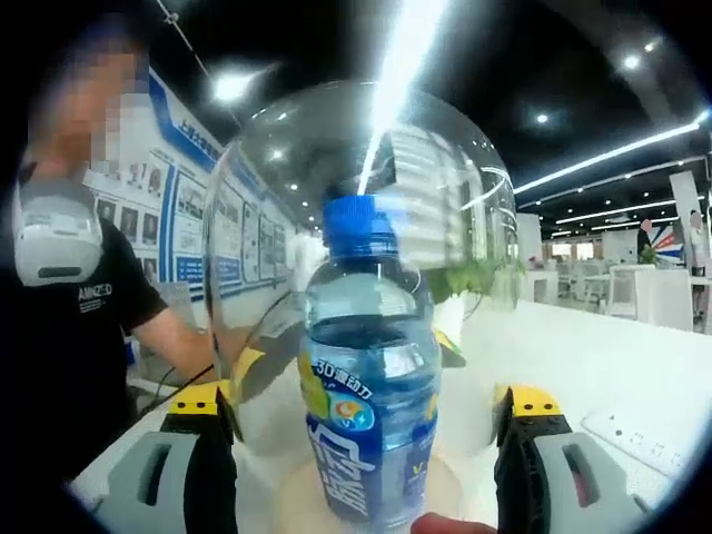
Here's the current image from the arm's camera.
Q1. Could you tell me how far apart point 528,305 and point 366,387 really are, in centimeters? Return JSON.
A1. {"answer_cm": 112.3}

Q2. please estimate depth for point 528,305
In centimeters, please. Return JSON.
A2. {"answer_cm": 89.9}

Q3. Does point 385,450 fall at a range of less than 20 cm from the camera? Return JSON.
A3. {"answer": true}

